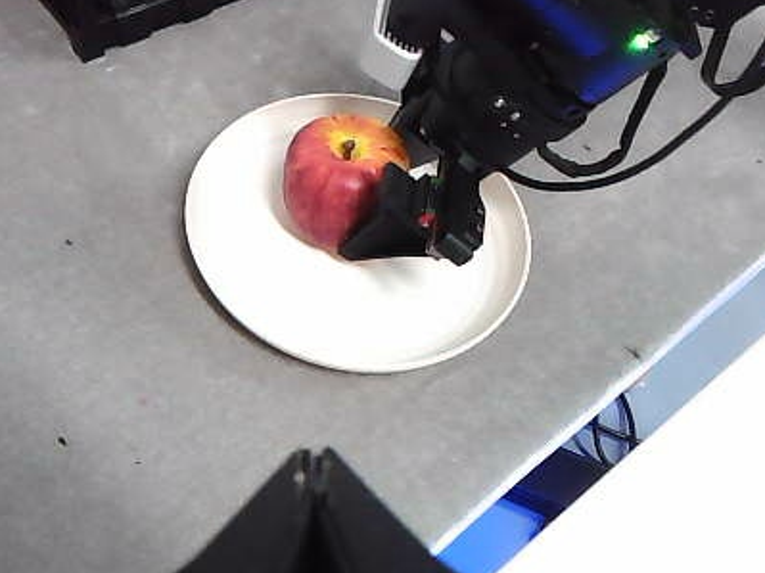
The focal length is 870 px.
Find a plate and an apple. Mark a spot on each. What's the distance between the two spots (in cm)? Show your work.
Plate: at (378, 315), depth ≈ 48.4 cm
Apple: at (340, 156), depth ≈ 47.4 cm
Offset in the image plane ≈ 9.0 cm
Depth offset = 48.4 - 47.4 = 1.0 cm
Distance = √(offset in the image plane² + depth offset²) = √(9.0² + 1.0²) = 9.1 cm
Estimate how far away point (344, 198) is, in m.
0.470
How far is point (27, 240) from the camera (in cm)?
48.8
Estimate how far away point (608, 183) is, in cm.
55.2
